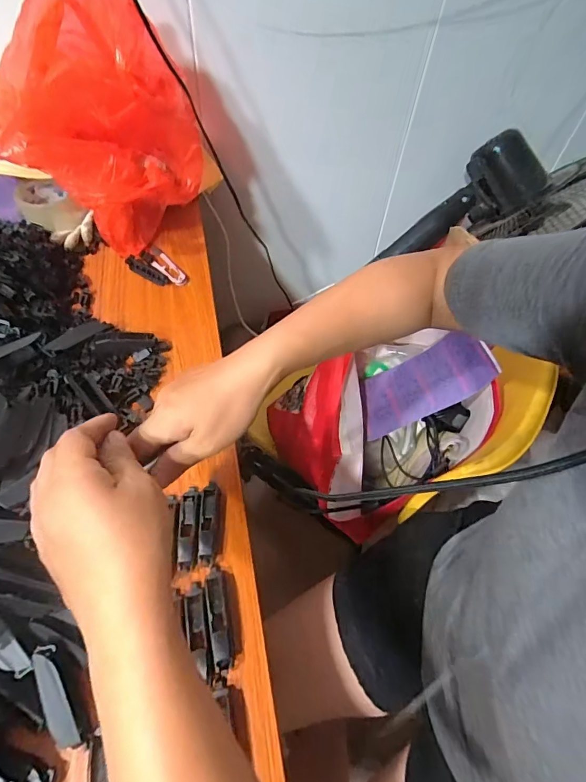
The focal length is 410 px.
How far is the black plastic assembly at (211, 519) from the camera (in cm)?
38.7
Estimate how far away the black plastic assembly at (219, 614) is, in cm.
34.3
